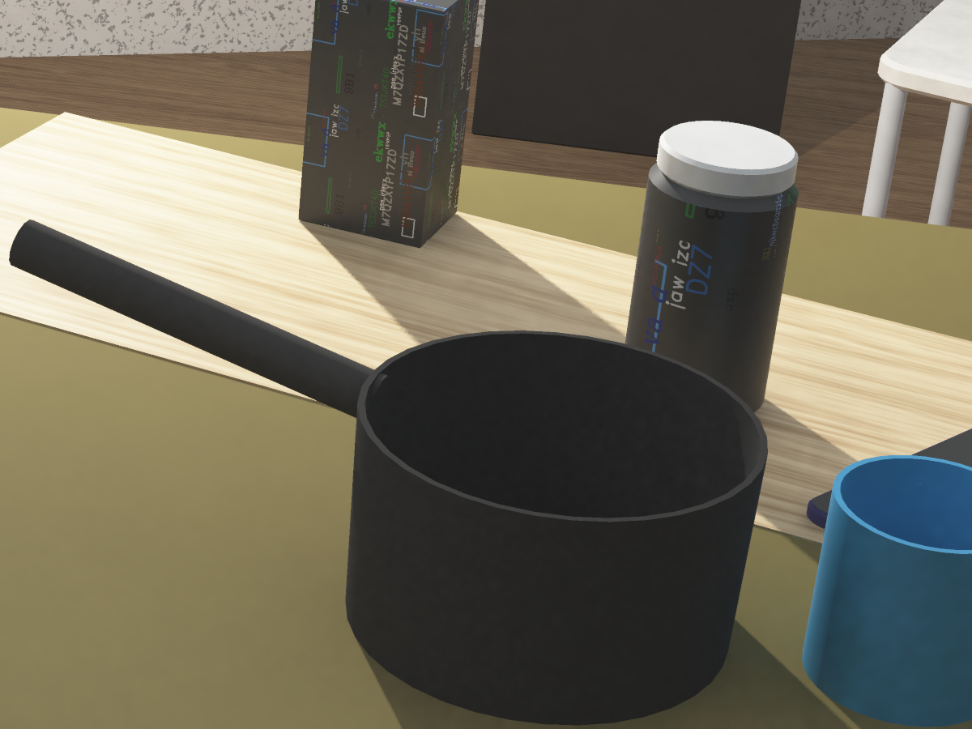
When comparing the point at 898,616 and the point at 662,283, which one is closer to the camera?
the point at 898,616

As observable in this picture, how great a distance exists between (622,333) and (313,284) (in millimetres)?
167

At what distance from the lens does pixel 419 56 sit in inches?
55.77

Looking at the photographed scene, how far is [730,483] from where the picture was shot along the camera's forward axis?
1120mm

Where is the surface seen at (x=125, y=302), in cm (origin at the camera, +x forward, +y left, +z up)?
(111.5, 15.4, 2.6)

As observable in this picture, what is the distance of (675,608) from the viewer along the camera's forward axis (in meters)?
1.039

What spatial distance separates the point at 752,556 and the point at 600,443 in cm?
8.8

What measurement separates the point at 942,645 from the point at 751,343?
10.27 inches

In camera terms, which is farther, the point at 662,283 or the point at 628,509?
the point at 662,283

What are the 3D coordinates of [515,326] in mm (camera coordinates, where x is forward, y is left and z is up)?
(1382, -16, 20)

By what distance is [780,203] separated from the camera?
4.112 ft

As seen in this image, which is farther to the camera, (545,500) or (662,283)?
(662,283)

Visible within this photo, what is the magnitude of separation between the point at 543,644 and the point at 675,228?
0.294m

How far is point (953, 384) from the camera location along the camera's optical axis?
1.373 meters

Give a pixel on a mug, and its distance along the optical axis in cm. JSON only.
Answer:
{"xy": [896, 592], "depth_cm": 104.9}

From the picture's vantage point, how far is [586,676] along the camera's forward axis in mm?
1037

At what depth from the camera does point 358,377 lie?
3.600 feet

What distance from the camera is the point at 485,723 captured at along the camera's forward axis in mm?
1042
